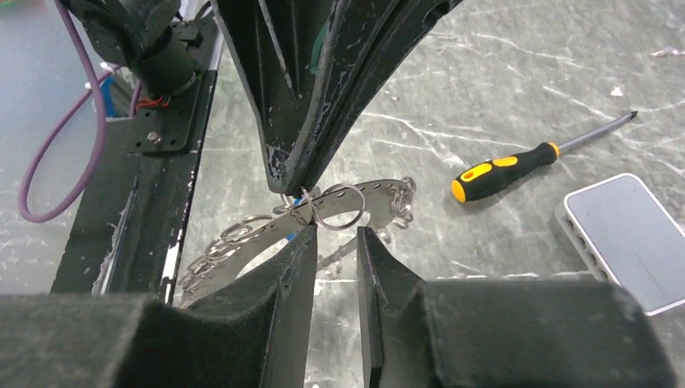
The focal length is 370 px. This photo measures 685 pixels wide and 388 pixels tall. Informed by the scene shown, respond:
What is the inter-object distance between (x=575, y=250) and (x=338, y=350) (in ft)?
0.701

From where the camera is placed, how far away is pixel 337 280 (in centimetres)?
32.1

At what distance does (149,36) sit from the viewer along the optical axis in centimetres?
34.2

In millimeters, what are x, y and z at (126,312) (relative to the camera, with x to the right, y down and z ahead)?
(-20, 11, 34)

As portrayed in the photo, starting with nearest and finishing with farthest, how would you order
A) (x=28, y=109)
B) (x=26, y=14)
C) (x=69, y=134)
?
1. (x=69, y=134)
2. (x=28, y=109)
3. (x=26, y=14)

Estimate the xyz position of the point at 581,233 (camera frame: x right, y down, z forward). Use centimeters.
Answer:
(19.2, 3.1, 28.9)

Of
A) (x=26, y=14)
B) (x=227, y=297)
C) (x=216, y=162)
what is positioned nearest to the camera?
(x=227, y=297)

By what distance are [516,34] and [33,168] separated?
1.851 ft

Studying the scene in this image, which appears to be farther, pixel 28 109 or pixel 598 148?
pixel 28 109

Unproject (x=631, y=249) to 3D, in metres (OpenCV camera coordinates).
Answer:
(0.223, 0.043, 0.277)

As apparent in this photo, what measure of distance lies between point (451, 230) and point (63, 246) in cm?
37.7

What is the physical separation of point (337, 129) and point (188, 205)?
0.296 meters

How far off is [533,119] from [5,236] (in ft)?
1.805

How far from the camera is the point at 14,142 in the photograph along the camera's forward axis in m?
0.440

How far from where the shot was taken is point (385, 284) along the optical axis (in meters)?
0.084

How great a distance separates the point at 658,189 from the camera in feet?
1.032

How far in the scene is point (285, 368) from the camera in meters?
0.091

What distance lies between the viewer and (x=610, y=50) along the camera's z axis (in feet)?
1.258

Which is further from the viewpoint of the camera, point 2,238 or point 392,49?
point 2,238

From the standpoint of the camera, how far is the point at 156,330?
39 mm

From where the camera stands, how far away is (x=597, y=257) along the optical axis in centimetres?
28.0

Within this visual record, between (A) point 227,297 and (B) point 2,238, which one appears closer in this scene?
(A) point 227,297

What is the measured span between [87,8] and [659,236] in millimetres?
499
